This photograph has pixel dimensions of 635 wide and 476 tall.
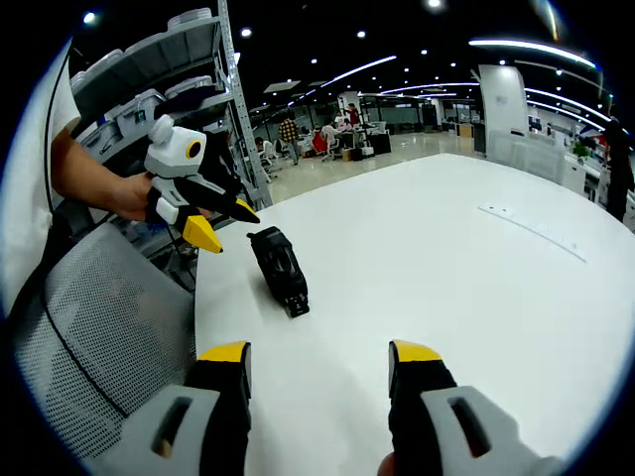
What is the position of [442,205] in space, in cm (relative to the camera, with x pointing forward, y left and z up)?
(40.9, -27.0, 8.9)

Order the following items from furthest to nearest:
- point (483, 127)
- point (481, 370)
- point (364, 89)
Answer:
1. point (364, 89)
2. point (483, 127)
3. point (481, 370)

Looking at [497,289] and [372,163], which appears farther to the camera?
[372,163]

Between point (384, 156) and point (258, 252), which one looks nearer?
point (258, 252)

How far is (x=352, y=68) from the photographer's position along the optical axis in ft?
13.800

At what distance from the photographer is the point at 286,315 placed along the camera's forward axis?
0.249 metres

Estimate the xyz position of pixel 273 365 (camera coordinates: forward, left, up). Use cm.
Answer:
(19.0, 5.0, -12.6)

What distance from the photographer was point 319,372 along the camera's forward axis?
0.578 feet

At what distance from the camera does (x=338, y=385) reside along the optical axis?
0.529 ft

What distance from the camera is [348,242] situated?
0.362 m

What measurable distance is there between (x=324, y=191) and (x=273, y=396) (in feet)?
1.839

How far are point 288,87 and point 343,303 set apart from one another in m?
6.310

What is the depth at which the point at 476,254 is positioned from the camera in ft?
0.845

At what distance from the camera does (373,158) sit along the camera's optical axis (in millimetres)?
4162

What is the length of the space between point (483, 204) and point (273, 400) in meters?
0.537

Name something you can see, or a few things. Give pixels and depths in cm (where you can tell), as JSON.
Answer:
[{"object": "grey mesh chair", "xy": [88, 336]}, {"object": "tape measure", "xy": [279, 269], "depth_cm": 24.3}]

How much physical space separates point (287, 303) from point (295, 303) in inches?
0.44

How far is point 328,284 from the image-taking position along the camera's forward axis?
28.4cm
